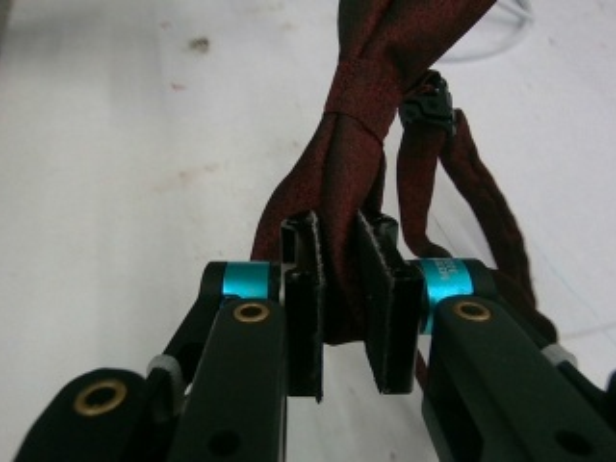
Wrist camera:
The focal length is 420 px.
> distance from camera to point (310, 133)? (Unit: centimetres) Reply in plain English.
Point (310, 133) has a depth from the camera of 26.2 centimeters.
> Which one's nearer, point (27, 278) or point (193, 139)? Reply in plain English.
Comparing how far point (27, 278) and point (193, 139) are from the camera, the nearer is point (27, 278).
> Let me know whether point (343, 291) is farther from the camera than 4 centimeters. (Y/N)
Y.
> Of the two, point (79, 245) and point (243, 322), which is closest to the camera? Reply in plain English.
From the camera's viewpoint, the closer of point (79, 245) and point (243, 322) is point (243, 322).
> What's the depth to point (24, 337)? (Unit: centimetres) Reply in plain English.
The distance from the camera to point (24, 337) comes out to 19.1 centimeters.
